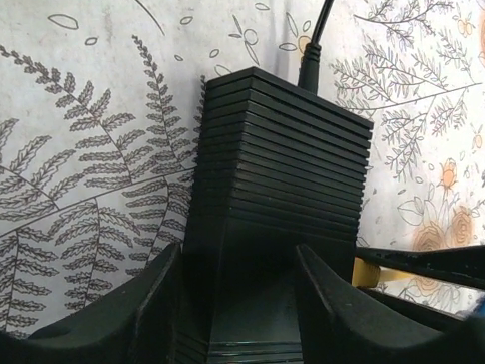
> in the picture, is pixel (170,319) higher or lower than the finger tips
lower
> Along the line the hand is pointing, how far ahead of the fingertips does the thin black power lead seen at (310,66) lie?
approx. 7.0 cm
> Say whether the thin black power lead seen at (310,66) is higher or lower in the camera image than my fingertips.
higher
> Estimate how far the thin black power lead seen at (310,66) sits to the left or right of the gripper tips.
2.7 cm to the right
